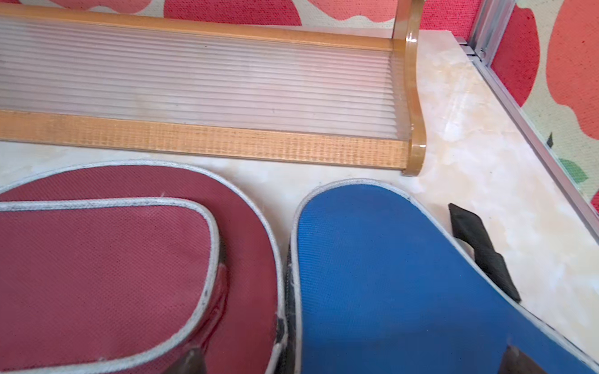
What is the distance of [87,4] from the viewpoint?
0.46m

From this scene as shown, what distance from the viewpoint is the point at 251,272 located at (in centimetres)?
14.9

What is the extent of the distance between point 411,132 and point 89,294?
207 mm

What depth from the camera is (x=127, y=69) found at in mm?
341

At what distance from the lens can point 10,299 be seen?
0.14 meters

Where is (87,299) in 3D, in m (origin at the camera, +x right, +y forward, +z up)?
(-0.087, 0.142, -0.044)

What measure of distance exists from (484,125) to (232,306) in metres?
0.28

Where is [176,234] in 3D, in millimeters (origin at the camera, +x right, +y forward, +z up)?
(-59, 161, -22)

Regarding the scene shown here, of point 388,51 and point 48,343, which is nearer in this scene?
point 48,343

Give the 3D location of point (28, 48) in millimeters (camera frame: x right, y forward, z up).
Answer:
(-273, 366, 132)

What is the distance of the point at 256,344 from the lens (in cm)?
12.9

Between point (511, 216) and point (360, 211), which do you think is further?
point (511, 216)

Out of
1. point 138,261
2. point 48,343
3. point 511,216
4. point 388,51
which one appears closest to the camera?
point 48,343

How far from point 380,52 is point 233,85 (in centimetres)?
16.9

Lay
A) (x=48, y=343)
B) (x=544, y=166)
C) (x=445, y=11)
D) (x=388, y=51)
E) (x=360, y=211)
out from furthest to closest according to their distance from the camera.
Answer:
(x=445, y=11) > (x=388, y=51) > (x=544, y=166) > (x=360, y=211) > (x=48, y=343)

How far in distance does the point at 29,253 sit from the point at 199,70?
23.1 cm

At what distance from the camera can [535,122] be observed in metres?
0.35

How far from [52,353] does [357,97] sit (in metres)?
0.27

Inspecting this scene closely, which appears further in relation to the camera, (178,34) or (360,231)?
(178,34)

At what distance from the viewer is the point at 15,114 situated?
0.897 feet

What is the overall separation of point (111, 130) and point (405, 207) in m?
0.23

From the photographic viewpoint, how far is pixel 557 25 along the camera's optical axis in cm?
31.2

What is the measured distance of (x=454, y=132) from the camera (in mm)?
275
